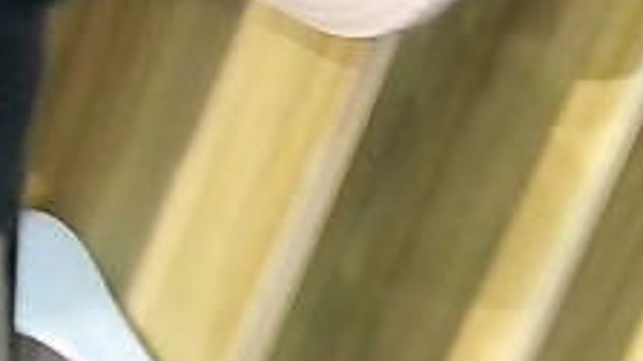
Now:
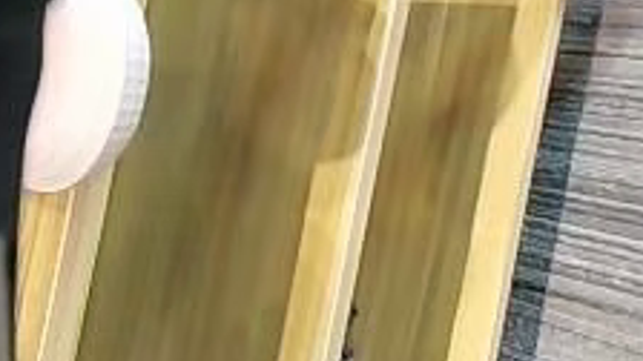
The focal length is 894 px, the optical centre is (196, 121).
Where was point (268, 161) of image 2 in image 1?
[518, 66]
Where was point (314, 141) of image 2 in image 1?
[579, 55]
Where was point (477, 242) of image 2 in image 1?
out of view
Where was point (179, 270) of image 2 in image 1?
[388, 165]
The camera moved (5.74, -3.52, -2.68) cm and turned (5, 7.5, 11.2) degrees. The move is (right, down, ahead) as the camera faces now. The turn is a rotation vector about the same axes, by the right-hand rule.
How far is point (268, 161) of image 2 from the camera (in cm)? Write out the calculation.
Same point in image 1: (518, 66)
Lens distortion: small
Without the rotation = (518, 66) rotated by (-5, -7.5, -11.2) degrees = (382, 96)
Shift in x = 382 - 268 = 114 px
Pixels from centre = 382 - 196 = 186 px
Depth = (focal length × move right - pixels from centre × move ahead) / shift = (894 × 5.74 - 186 × (-2.68)) / 114 = (5131.56 - (-498.48)) / 114 = 5630.04 / 114 = 49.4 cm
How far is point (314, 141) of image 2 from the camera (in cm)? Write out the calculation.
Same point in image 1: (579, 55)
Lens distortion: small
Without the rotation = (579, 55) rotated by (-5, -7.5, -11.2) degrees = (435, 76)
Shift in x = 435 - 314 = 121 px
Pixels from centre = 435 - 196 = 239 px
Depth = (focal length × move right - pixels from centre × move ahead) / shift = (894 × 5.74 - 239 × (-2.68)) / 121 = (5131.56 - (-640.52)) / 121 = 5772.08 / 121 = 47.7 cm
